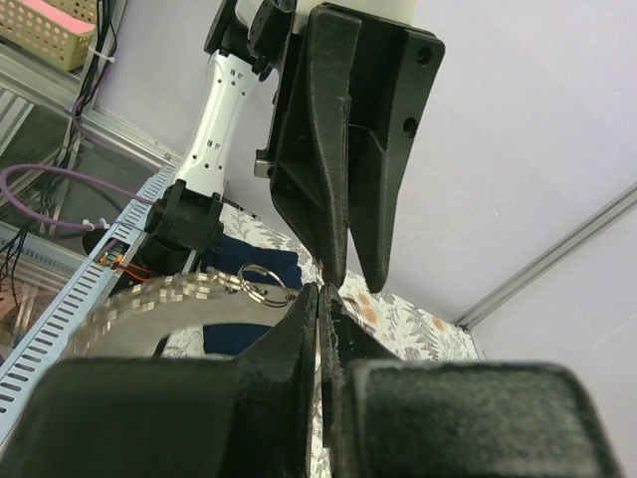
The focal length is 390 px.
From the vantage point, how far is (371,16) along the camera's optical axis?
6.88 inches

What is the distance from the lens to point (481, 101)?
2.377 feet

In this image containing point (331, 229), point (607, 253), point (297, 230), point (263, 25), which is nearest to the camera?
point (331, 229)

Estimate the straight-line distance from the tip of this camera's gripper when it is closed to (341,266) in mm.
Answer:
20

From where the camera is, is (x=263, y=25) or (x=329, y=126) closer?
(x=329, y=126)

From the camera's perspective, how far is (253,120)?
75.2 centimetres

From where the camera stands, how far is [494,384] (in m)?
0.033

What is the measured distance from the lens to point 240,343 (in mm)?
545

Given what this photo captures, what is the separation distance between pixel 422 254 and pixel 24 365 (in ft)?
2.565

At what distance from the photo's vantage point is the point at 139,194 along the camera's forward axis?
25.51 inches

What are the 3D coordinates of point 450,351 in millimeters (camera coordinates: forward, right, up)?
(898, 297, -249)

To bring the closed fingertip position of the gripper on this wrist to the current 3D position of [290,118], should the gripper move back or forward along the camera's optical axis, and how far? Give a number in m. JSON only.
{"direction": "forward", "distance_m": 0.039}

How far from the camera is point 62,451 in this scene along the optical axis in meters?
0.030

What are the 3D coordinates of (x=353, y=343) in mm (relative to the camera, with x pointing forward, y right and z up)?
(88, 7, -23)

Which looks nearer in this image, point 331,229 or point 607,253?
point 331,229

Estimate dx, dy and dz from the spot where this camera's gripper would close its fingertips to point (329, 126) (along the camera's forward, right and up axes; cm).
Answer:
(2.3, 0.4, 7.0)

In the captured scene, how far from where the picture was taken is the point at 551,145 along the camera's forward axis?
0.772 meters

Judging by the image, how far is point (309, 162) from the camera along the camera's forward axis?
196 mm

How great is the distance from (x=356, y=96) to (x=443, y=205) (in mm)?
713

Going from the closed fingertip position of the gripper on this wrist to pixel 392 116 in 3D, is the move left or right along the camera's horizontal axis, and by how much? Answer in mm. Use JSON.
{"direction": "right", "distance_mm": 34}

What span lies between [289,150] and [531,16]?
66.3cm

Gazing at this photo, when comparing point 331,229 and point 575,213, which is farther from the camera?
point 575,213

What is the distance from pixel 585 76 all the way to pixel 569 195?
252 millimetres

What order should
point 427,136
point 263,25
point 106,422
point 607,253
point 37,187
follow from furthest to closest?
point 607,253, point 427,136, point 37,187, point 263,25, point 106,422

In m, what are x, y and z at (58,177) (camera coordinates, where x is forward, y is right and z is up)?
(0.604, -0.413, 0.103)

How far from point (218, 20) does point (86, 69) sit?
333mm

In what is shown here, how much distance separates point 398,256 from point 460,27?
49.8 cm
